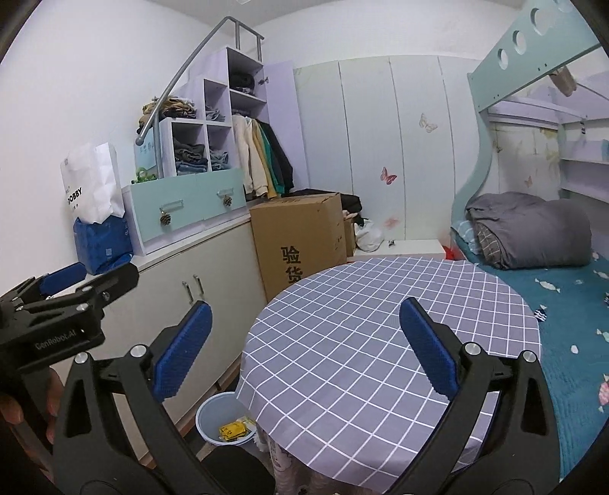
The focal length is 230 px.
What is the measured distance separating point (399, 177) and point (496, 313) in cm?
143.7

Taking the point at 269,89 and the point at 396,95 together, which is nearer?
the point at 396,95

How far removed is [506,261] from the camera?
85.4 cm

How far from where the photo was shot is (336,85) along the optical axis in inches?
60.34

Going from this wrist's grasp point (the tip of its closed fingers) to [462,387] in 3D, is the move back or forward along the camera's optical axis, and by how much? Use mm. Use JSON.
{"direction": "back", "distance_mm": 83}

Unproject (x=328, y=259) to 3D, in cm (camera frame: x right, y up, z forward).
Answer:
(11.7, -12.6, 118.9)

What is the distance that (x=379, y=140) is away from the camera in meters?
1.560

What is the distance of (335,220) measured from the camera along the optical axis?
1242mm

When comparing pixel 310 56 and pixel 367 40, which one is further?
pixel 310 56

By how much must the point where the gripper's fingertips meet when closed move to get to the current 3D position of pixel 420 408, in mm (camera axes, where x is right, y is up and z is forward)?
(135, -171, 67)

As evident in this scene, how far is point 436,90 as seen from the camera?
128.3 cm

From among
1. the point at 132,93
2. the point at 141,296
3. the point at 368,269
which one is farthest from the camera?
the point at 132,93

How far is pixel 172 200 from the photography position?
91.6 centimetres

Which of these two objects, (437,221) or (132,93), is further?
(437,221)

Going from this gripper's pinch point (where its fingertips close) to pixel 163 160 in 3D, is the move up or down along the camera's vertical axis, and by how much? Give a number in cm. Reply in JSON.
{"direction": "up", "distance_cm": 38.0}

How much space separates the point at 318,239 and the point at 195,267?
605 millimetres

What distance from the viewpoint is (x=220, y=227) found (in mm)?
1142

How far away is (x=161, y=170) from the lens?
89.4 centimetres

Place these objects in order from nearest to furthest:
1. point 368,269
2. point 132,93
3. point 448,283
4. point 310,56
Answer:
point 448,283 → point 368,269 → point 132,93 → point 310,56

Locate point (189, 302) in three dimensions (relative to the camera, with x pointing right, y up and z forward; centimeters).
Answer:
(-48.9, -28.7, 87.4)

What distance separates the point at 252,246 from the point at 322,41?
170.8 centimetres

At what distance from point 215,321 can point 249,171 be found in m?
0.877

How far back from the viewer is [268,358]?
0.332 m

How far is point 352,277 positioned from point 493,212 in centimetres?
114.4

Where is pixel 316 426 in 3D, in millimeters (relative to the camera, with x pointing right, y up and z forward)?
(13, -221, 203)

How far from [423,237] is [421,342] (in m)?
1.777

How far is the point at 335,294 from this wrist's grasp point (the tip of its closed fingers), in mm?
394
